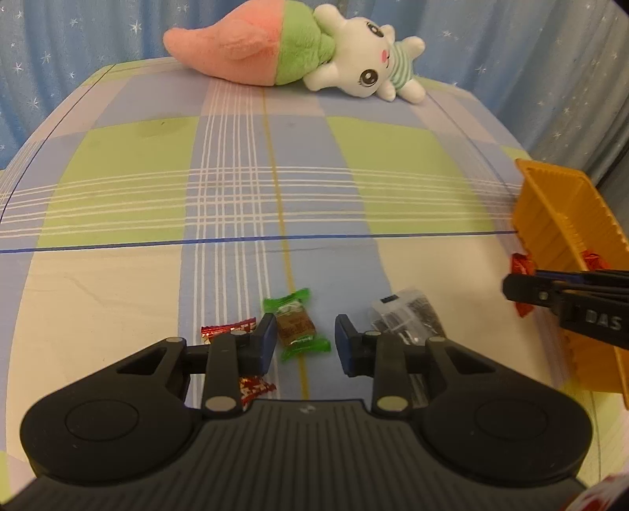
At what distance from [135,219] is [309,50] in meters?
0.275

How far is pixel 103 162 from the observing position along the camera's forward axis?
0.784 ft

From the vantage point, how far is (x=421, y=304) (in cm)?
18.5

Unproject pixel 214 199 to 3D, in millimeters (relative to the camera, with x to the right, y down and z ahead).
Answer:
(-76, -41, 231)

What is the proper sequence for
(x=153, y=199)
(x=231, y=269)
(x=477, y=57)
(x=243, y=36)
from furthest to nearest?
1. (x=477, y=57)
2. (x=243, y=36)
3. (x=153, y=199)
4. (x=231, y=269)

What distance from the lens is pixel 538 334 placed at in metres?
0.201

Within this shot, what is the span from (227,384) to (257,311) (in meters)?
0.117

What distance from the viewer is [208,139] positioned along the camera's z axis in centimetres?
27.4

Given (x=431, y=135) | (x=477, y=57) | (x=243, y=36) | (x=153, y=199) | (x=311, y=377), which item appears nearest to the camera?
(x=311, y=377)

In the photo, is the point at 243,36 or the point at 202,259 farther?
the point at 243,36

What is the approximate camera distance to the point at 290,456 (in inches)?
1.77

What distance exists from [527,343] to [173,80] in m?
0.536

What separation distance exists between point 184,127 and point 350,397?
30.0 cm

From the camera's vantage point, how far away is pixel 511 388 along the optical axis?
5.6 cm

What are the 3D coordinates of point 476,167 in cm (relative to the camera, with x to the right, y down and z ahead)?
(22.0, -10.7, 32.7)

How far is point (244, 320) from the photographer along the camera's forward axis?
0.590 ft

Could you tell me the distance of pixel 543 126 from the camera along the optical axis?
0.608 meters

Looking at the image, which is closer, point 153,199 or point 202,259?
point 202,259

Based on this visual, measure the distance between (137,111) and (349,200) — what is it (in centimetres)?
28.6

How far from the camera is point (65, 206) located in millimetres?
203

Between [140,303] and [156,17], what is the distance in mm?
571

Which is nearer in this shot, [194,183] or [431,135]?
[194,183]

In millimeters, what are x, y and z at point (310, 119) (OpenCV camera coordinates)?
(4, -150, 319)
